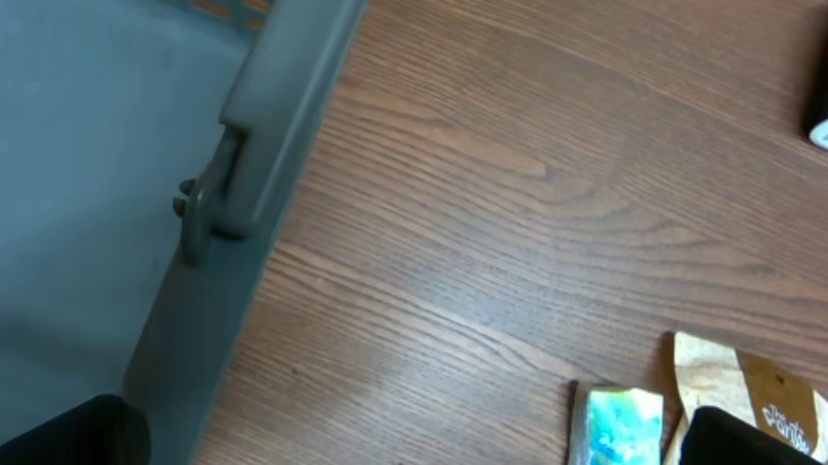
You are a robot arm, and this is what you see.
Question: Need to align with the grey basket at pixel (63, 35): what's my horizontal and vertical correction (cm)?
Answer: left 21.4 centimetres; up 2.7 centimetres

Question: Can you tell me the distance from the gripper's fingers to the teal packet at pixel (619, 415) (cm)?
Answer: approximately 30.2 centimetres

Question: Estimate the distance between the camera and the grey basket. (in cm)
Answer: approximately 34.8 centimetres

